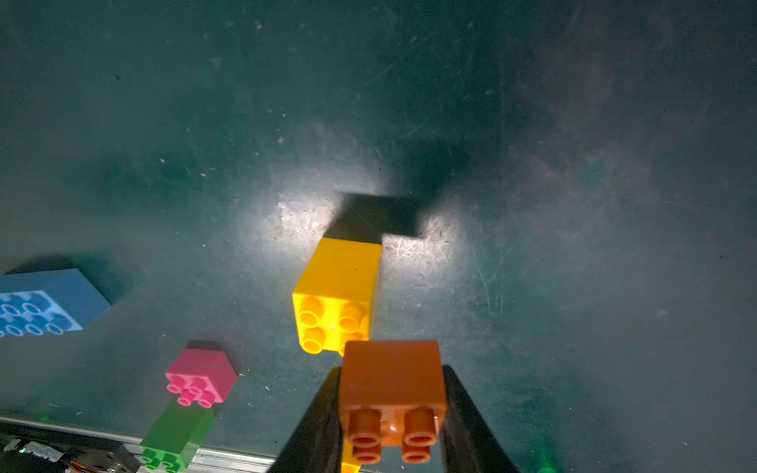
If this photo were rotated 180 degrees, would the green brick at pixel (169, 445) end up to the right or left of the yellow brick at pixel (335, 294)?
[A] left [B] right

B

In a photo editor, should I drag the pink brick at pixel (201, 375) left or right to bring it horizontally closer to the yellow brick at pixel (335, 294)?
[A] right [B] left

A

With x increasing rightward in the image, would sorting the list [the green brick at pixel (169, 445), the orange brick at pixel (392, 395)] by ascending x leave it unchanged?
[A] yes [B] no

A

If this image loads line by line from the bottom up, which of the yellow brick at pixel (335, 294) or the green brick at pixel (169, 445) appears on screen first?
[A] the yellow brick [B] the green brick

B

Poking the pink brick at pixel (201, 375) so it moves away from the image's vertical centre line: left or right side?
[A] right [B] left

A

